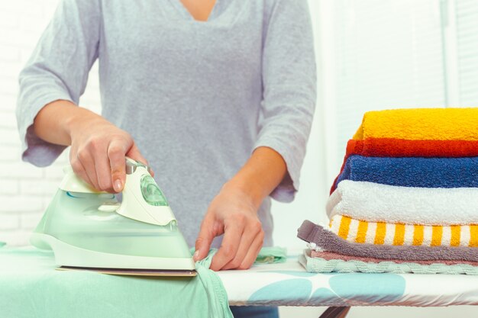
| shallower of pixel 222,65 and the steam iron | The steam iron |
| farther from viewpoint pixel 269,144 vs pixel 334,258 | Pixel 269,144 |
| viewer distance to pixel 305,79 | 189 centimetres |
